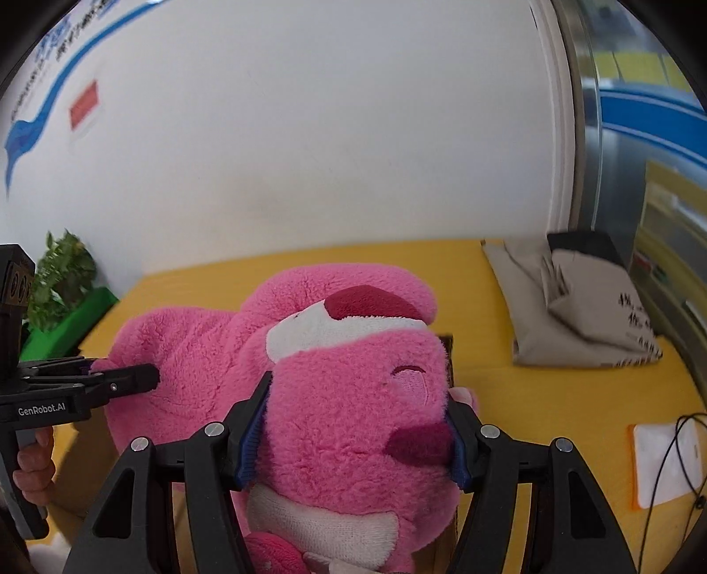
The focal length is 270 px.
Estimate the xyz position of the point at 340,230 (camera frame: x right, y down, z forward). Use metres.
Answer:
(-0.016, -0.171, 0.638)

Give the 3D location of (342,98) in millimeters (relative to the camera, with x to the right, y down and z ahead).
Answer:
(-8, -421, 450)

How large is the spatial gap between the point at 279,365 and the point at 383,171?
0.545 metres

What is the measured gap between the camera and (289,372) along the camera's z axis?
100 millimetres

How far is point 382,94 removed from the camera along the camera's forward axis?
1.429 feet

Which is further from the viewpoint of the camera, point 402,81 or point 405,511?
point 402,81

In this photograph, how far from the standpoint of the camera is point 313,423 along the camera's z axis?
0.085m

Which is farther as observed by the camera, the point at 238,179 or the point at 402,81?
the point at 238,179

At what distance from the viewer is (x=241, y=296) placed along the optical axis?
0.559 meters

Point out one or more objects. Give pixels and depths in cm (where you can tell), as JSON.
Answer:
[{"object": "grey cloth bag", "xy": [575, 318], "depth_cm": 29.1}, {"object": "yellow mat", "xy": [530, 398], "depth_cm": 26.9}, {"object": "black cable", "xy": [663, 462]}, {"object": "green stand", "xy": [79, 319]}]

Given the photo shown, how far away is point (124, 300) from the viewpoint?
683 millimetres

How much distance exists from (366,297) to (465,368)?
277mm

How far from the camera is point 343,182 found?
22.25 inches

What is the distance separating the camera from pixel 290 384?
9.5 centimetres

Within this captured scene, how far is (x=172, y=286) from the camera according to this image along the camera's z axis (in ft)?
2.227

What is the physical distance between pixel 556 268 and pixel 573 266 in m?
0.047

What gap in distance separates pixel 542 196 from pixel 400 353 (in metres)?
0.675

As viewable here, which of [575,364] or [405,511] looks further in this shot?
[575,364]
